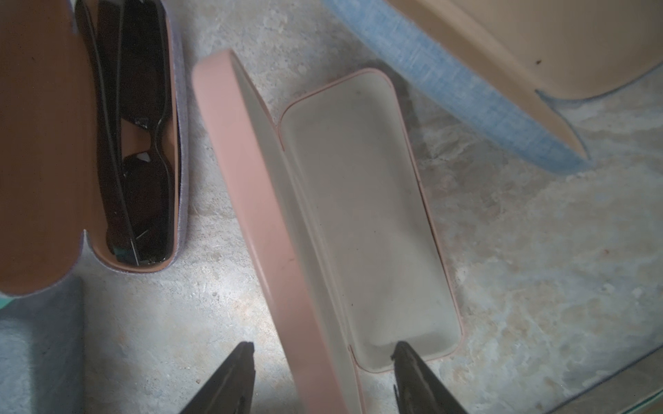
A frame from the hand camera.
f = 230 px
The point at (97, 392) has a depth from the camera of 0.19 meters.
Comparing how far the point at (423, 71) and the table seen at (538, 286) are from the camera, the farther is the table seen at (538, 286).
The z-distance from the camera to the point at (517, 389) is 0.15 meters.
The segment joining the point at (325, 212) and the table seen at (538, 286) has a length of 0.14 meters.
